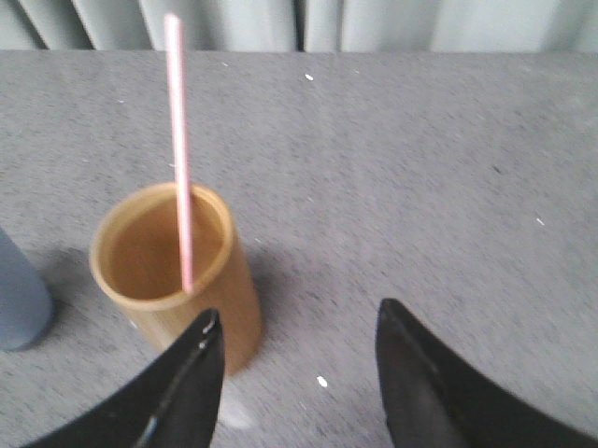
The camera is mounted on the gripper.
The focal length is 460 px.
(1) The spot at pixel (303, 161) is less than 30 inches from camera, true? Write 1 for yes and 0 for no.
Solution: 1
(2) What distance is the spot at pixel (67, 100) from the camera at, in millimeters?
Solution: 550 millimeters
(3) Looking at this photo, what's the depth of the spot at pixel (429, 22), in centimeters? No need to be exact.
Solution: 57 centimeters
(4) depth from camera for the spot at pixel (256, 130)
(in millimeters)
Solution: 500 millimeters
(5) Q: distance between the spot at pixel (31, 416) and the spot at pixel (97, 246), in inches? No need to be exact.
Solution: 6 inches
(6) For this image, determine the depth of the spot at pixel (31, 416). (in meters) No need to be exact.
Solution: 0.33 meters
